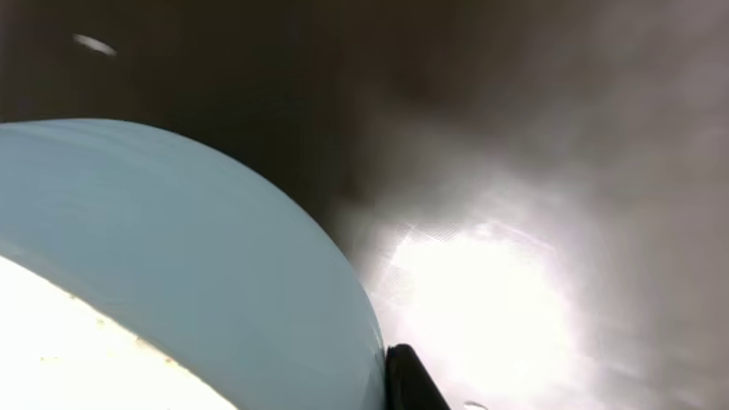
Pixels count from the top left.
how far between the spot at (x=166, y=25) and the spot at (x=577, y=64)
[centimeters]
10 cm.

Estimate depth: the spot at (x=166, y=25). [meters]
0.12 m.

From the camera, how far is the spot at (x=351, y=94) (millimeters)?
118 mm.

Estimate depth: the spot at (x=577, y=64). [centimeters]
11 cm.

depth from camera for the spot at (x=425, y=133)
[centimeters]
12 cm.

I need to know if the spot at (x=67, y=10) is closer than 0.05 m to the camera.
No.

